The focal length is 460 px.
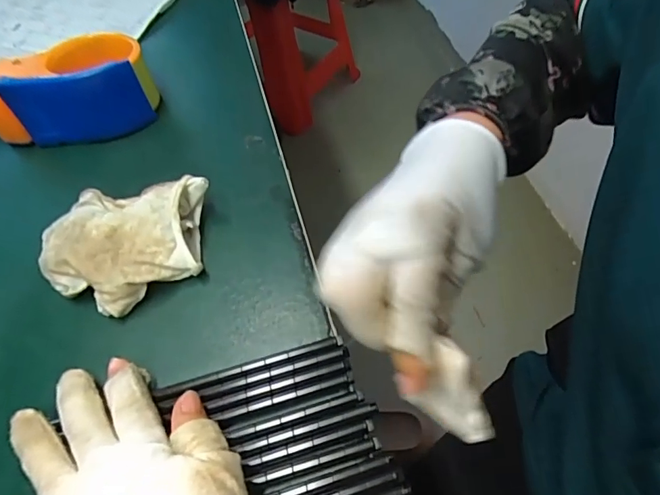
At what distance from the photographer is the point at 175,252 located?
31.0cm

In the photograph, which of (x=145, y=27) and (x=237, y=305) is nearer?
(x=237, y=305)

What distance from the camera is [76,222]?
1.064 ft

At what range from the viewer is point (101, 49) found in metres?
0.411

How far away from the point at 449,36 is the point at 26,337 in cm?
183.3

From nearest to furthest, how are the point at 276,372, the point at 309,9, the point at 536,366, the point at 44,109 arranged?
the point at 276,372 → the point at 44,109 → the point at 536,366 → the point at 309,9

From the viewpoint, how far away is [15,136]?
16.40 inches

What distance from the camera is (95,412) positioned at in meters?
0.257

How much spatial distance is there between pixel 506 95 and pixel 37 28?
0.536 metres

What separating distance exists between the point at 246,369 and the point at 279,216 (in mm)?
118

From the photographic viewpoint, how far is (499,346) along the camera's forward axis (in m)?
0.496

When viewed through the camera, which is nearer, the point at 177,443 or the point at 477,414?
the point at 477,414

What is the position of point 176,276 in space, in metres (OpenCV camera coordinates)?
(-0.101, 0.019, 0.313)

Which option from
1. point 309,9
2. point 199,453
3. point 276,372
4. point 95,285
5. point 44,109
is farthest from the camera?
point 309,9

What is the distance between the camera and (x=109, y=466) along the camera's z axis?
0.230m

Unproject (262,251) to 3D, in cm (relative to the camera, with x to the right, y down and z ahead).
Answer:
(-4.7, 0.3, 32.8)

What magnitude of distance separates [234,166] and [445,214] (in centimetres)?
22.5

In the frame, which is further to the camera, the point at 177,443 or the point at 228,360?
the point at 228,360

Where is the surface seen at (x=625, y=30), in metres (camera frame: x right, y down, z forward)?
(0.161, -0.119, 0.239)

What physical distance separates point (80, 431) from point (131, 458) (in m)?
0.037

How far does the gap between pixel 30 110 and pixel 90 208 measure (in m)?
0.127

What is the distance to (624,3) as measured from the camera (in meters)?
0.244

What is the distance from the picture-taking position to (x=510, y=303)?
0.498 meters
